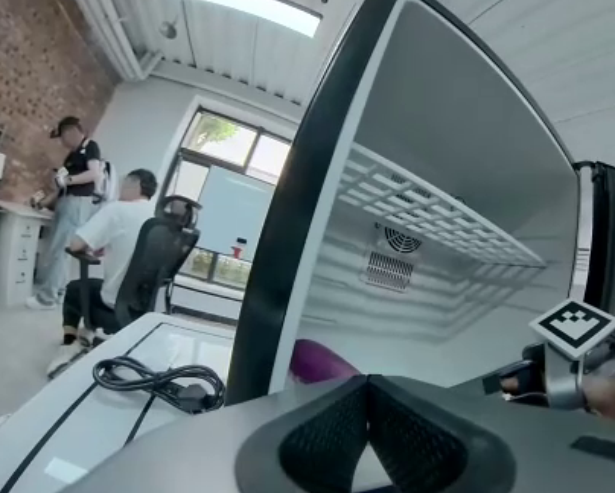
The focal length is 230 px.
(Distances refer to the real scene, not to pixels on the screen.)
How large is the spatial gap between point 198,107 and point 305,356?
385.3 centimetres

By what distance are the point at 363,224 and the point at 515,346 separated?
0.319 meters

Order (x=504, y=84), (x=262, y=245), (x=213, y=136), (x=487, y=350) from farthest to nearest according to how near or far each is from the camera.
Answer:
(x=213, y=136) → (x=487, y=350) → (x=504, y=84) → (x=262, y=245)

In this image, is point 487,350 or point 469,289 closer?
point 487,350

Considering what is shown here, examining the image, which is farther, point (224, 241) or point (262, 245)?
point (224, 241)

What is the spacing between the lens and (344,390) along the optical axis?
8.7cm

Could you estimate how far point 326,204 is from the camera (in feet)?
0.391

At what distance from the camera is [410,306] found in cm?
36.9

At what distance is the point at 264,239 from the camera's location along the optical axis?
0.113 m

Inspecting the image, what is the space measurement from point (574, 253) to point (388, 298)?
311 mm

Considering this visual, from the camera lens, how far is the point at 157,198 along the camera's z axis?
9.496 feet

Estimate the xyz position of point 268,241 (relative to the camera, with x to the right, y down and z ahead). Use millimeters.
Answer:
(-19, -3, 113)

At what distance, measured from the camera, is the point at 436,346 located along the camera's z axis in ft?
1.244

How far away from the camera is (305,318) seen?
0.329 meters

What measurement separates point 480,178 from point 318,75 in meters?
2.615

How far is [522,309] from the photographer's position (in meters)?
0.255

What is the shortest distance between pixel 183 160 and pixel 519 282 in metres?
3.729

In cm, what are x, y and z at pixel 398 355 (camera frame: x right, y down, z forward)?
(15.7, 19.7, 36.2)

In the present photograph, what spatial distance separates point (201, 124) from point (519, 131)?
3.804 metres

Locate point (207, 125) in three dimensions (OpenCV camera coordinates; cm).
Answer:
(-148.1, -172.8, 315.0)

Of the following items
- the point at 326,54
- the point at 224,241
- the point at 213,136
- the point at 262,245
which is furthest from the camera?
the point at 213,136

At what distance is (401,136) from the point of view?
0.303 m

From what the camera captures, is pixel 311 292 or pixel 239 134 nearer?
pixel 311 292
